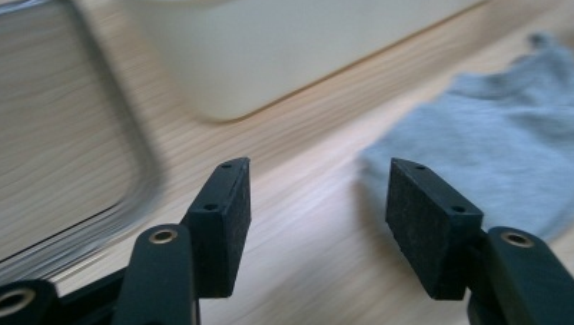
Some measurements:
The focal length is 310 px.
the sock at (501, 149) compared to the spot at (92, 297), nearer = spot at (92, 297)
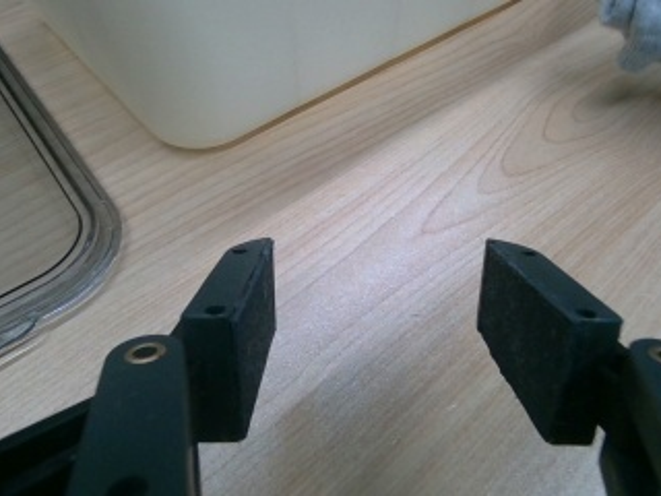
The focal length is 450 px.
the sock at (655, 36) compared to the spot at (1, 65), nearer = sock at (655, 36)
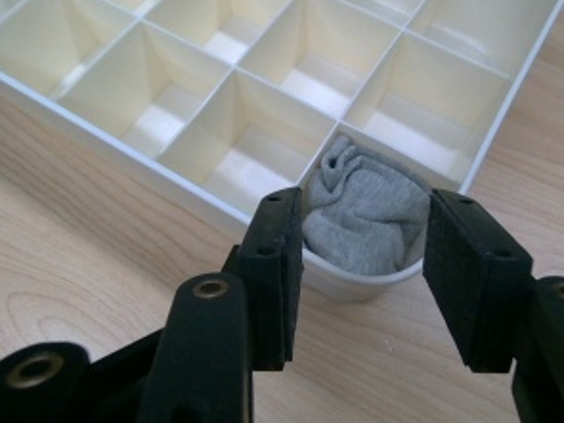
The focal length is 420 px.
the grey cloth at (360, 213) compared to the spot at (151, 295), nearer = grey cloth at (360, 213)
